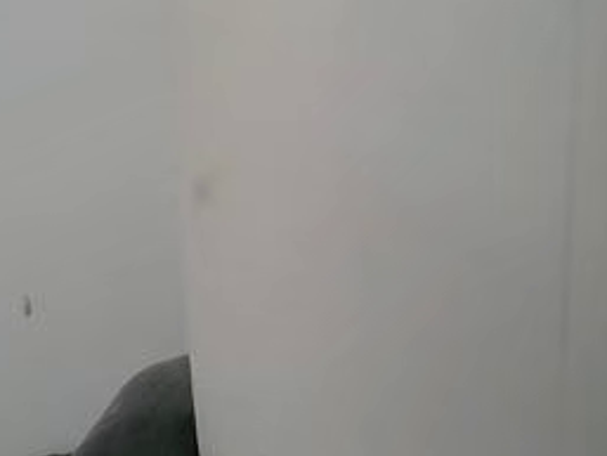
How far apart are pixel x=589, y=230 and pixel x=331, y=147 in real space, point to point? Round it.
2 cm
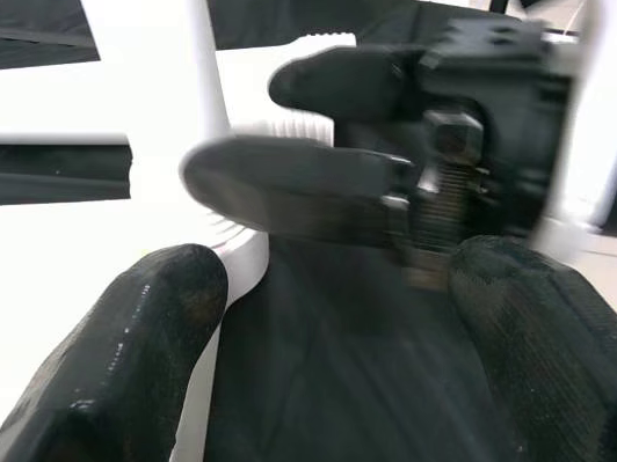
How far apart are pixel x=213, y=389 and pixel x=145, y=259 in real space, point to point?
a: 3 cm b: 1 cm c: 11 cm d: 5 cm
c
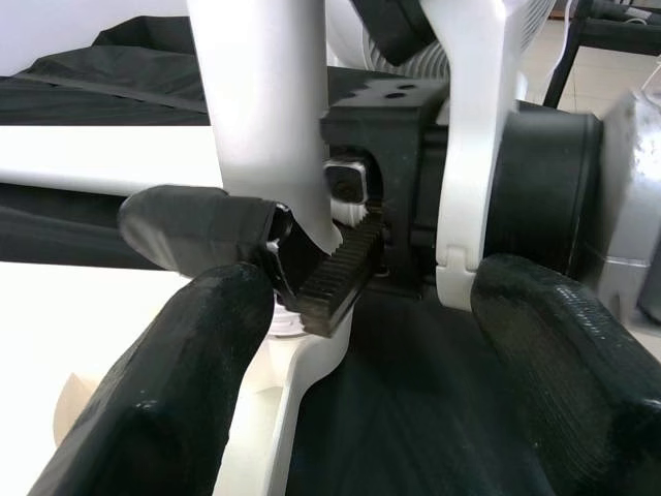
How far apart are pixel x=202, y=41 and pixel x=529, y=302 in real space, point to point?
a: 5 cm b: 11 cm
b
